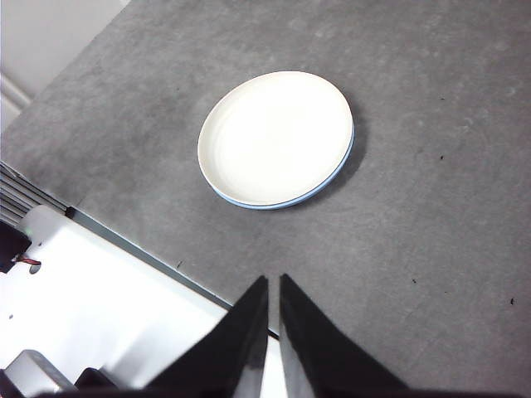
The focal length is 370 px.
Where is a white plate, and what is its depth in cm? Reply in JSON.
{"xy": [277, 137], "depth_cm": 50.0}
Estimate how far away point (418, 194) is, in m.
0.407
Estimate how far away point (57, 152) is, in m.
0.646
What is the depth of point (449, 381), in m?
0.315
